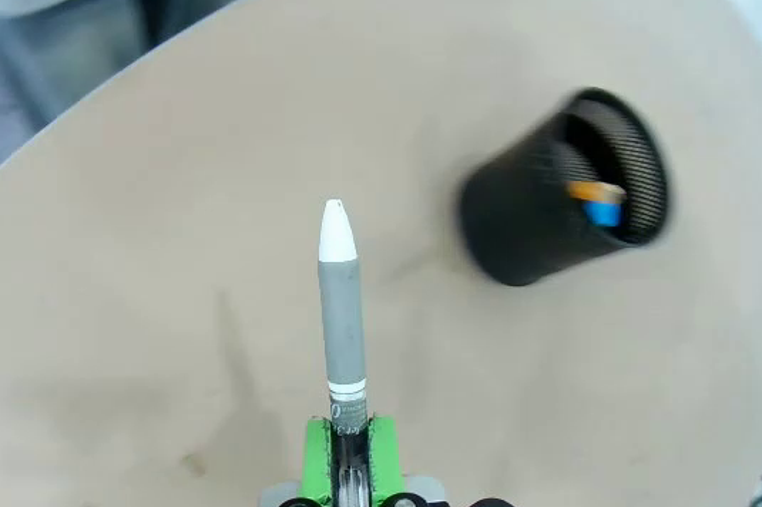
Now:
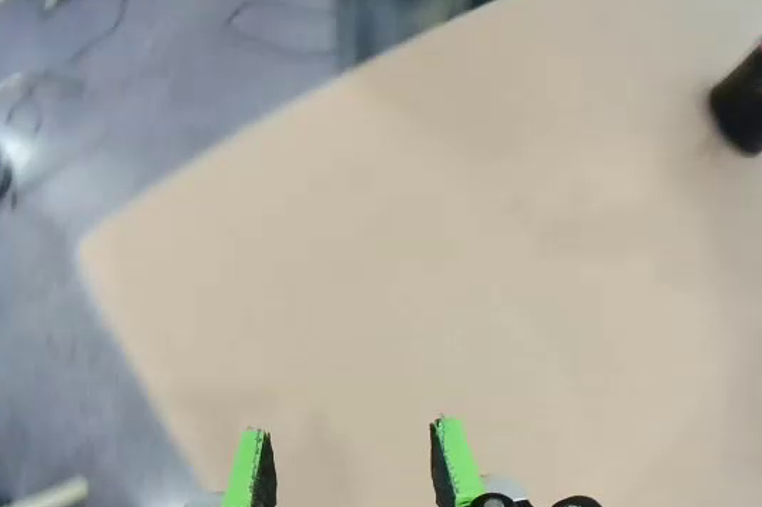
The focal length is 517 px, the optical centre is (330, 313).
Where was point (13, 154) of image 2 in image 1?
out of view
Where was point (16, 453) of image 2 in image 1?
out of view
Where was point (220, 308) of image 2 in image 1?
out of view
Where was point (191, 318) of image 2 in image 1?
out of view
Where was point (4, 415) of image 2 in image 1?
out of view
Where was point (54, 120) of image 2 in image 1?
out of view
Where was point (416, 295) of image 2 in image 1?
out of view
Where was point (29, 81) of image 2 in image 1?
out of view
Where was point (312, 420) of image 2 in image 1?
out of view
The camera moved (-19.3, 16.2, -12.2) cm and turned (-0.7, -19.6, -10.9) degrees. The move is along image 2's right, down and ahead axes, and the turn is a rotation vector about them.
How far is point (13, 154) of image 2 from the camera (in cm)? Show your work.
In image 1: out of view, so can't triangulate
Estimated depth ≈ 139.9 cm
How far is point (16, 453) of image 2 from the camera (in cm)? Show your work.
In image 1: out of view, so can't triangulate
Estimated depth ≈ 128.5 cm
